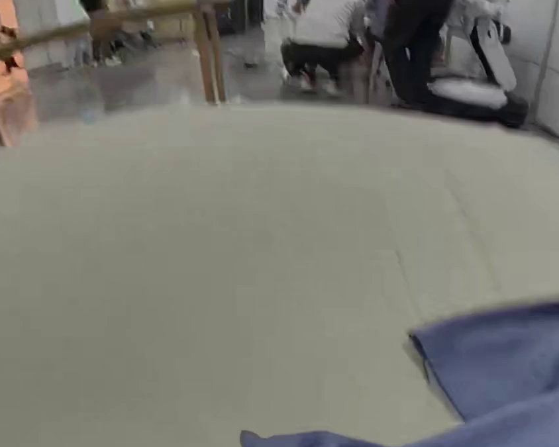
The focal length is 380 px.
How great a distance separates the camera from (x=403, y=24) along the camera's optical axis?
213.2 centimetres

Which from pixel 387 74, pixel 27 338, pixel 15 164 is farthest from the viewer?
pixel 387 74

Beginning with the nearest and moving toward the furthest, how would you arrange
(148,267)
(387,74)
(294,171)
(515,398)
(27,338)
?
1. (515,398)
2. (27,338)
3. (148,267)
4. (294,171)
5. (387,74)

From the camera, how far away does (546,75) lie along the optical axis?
264.0 cm

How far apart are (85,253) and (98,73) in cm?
561.8

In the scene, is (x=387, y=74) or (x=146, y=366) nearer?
(x=146, y=366)

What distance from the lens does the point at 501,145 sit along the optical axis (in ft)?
2.62

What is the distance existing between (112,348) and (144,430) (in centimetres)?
8.8

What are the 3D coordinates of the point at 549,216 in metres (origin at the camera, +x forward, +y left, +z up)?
(0.514, -0.431, 0.037)

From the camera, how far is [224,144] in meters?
0.68

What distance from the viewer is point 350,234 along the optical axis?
0.43 meters

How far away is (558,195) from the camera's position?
1.930 ft

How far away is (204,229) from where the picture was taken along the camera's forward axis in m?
0.44

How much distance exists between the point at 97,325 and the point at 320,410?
0.21 m

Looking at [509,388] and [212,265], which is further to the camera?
[212,265]

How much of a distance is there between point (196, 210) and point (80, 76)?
5796 mm

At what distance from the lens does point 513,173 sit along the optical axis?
0.65m

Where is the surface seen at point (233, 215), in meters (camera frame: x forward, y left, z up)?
(0.466, 0.056, 0.011)

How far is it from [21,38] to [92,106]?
6.421 ft

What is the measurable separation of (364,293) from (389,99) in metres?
2.52

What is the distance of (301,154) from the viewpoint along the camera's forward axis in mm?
635

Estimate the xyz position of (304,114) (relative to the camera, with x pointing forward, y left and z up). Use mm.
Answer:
(854, -58, 252)

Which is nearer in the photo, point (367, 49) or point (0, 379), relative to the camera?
point (0, 379)
